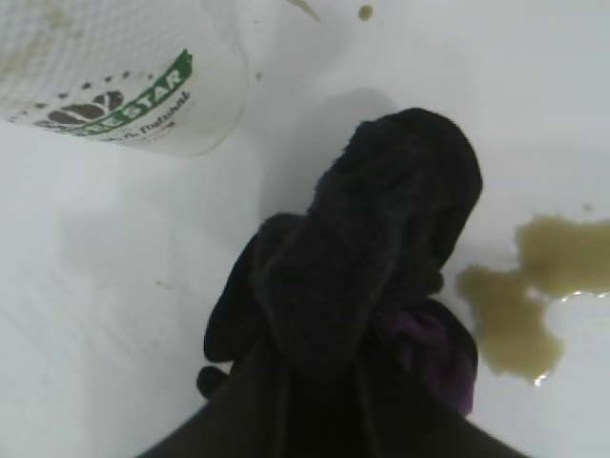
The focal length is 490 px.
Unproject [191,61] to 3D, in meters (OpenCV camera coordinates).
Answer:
(-0.035, -0.047, 0.148)

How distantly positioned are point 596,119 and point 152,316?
6.68 inches

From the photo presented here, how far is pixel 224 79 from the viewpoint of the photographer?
0.171 meters

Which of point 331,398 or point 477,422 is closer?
point 331,398

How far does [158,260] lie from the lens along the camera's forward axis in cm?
19.1

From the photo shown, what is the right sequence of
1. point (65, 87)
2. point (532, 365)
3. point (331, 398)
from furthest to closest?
point (532, 365)
point (65, 87)
point (331, 398)

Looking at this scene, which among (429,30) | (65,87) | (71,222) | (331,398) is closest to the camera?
(331,398)

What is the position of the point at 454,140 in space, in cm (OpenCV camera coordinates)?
(3.4, -1.8, 11.5)

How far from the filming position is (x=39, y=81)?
4.27 inches

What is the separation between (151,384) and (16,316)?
67mm

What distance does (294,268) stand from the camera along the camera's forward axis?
10.5 centimetres

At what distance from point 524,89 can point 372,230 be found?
3.76 inches

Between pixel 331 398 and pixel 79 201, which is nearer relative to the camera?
pixel 331 398

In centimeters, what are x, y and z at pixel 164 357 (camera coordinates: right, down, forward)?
(-5.4, 5.2, 18.4)

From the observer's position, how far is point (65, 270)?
200 millimetres

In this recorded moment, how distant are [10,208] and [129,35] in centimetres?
13.3

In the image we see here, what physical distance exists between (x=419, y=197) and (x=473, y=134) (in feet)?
0.228

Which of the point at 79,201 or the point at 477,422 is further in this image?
the point at 79,201

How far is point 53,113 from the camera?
124mm

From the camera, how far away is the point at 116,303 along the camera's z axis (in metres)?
0.192

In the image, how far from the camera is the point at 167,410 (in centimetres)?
18.1

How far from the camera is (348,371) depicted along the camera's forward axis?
9.1 centimetres

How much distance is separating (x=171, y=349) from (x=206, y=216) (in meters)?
0.052
